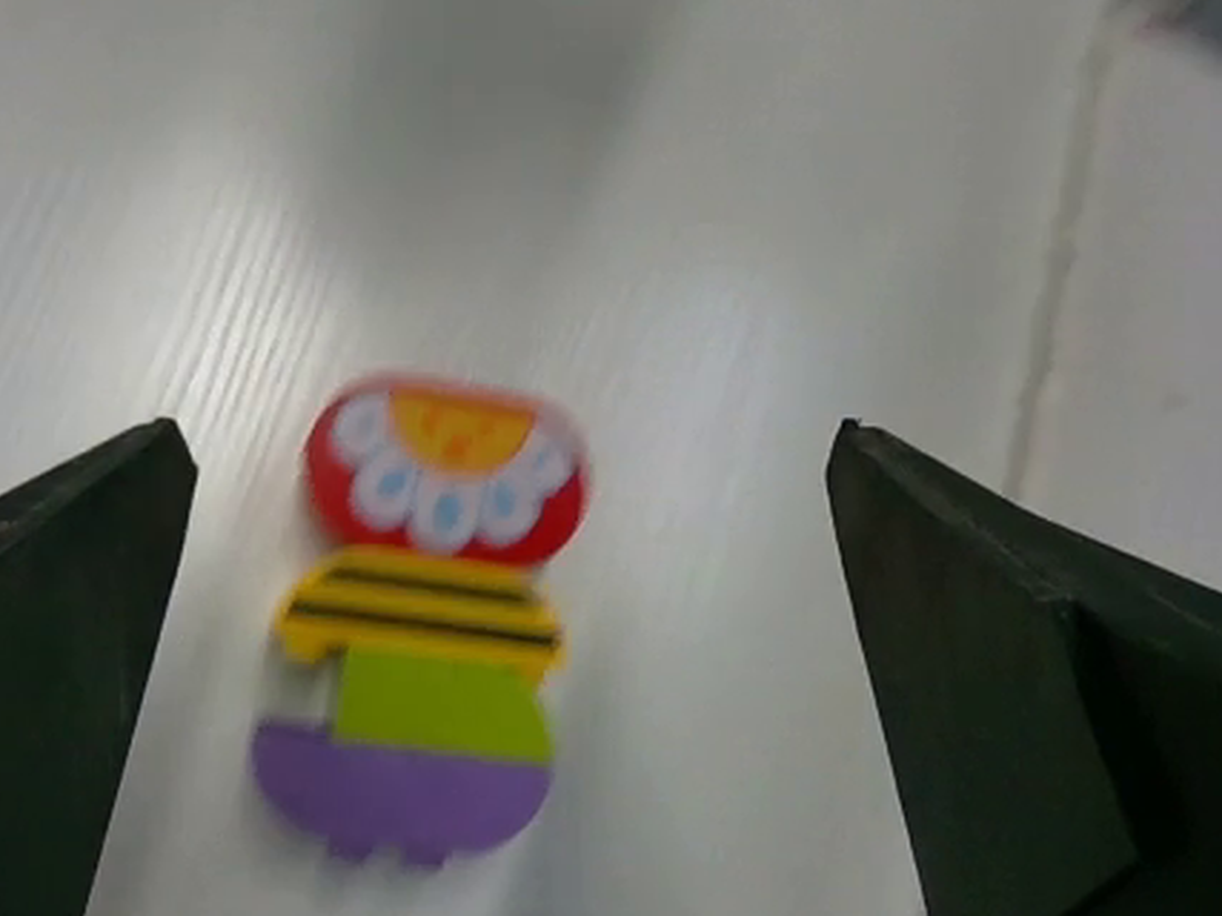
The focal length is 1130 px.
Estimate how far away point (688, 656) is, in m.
0.276
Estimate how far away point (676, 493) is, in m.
0.284
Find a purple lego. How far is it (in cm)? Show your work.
Pixel: (367, 800)
Endpoints: (255, 778), (526, 826)
Size in pixels = sqrt((526 - 255)^2 + (826 - 778)^2) = 275 px
True size ≈ 5.5 cm
Depth = focal length * true size / size in pixels = 1130 * 5.5 / 275 = 22.6 cm
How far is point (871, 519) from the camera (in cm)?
13.3
